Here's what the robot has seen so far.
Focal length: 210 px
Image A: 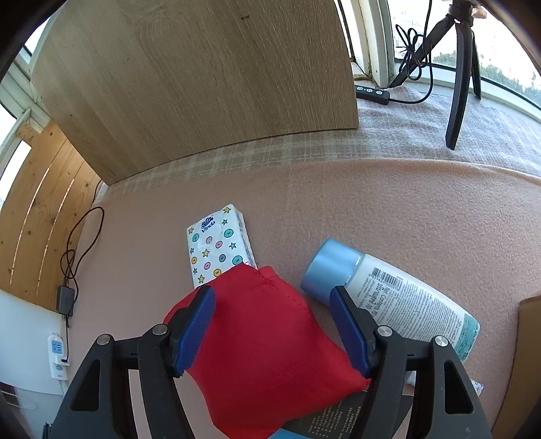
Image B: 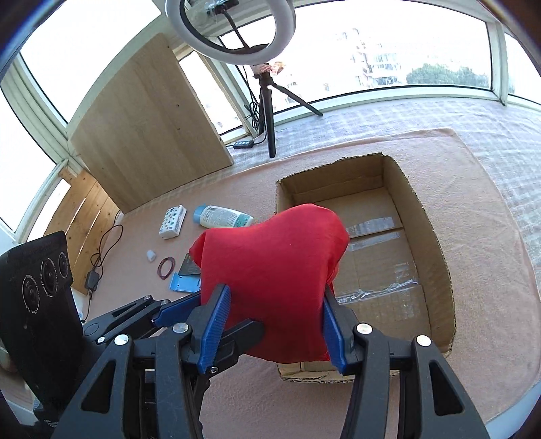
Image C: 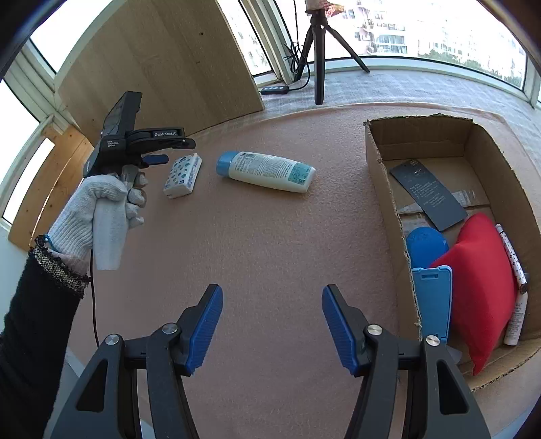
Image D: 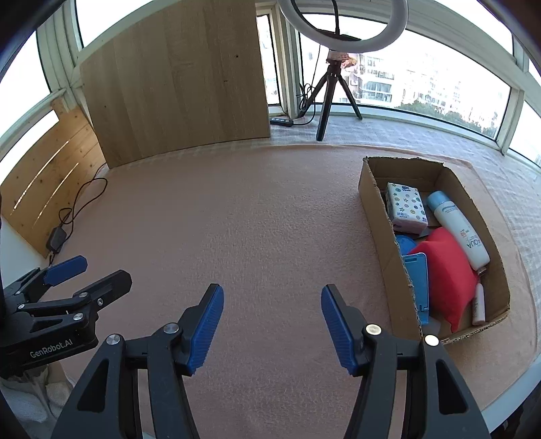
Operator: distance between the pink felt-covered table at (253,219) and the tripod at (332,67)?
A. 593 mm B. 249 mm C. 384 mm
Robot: C
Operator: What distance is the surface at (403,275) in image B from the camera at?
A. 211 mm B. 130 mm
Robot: A
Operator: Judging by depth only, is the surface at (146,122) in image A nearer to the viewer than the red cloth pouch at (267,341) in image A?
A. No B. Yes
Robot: A
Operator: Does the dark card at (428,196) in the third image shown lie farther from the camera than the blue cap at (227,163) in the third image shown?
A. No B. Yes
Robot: A
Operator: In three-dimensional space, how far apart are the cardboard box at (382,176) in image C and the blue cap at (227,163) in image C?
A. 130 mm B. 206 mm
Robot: B
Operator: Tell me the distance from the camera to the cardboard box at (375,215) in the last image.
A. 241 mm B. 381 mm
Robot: A
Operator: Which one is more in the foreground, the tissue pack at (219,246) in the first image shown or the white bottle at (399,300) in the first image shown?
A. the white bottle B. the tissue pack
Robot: A
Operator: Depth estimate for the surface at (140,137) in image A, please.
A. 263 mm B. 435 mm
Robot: A
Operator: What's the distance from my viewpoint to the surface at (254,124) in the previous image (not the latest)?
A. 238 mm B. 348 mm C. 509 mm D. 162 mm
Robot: B
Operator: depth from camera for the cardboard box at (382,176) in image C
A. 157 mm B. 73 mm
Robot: A
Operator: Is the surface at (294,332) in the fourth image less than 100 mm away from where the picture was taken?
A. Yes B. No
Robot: B
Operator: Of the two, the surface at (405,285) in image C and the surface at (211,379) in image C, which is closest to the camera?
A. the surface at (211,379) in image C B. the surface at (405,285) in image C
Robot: B
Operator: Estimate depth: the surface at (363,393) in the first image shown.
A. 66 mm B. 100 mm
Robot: B
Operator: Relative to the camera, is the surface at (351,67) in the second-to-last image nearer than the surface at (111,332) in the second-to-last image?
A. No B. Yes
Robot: A
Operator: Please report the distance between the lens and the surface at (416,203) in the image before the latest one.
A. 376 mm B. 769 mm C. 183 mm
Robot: C
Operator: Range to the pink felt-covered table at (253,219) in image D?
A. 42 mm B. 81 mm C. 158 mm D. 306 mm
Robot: D
